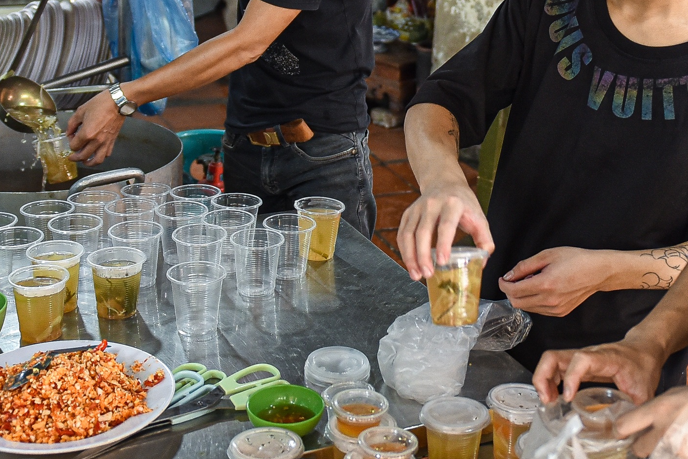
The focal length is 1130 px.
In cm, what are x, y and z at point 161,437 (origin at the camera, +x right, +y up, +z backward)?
(-30, -34, -184)

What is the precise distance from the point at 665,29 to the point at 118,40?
274 centimetres

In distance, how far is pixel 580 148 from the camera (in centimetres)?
218

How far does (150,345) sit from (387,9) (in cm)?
584

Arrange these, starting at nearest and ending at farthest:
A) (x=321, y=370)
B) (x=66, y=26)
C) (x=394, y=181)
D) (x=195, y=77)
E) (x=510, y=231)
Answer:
(x=321, y=370), (x=510, y=231), (x=195, y=77), (x=66, y=26), (x=394, y=181)

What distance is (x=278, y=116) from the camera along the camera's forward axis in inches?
123

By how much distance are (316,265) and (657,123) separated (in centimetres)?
83

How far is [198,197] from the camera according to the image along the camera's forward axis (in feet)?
8.38

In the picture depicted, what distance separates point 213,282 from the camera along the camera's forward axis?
2.13 metres

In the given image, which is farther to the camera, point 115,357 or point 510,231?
point 510,231

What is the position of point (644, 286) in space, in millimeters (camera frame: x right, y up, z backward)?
(566, -107, -2129)

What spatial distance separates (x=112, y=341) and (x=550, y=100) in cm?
97

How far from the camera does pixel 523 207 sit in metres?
2.31

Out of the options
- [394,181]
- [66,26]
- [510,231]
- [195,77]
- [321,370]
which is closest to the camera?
[321,370]

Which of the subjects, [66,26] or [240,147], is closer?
[240,147]

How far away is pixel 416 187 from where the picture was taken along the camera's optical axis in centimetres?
605

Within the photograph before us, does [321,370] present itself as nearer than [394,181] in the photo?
Yes

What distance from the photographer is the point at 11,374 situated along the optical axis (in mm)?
1938

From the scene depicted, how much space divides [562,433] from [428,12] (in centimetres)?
646

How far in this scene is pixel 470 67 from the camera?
232cm

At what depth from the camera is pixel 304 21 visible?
121 inches

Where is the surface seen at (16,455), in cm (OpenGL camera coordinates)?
(-51, -36, -178)

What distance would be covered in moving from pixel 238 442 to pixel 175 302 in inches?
23.6
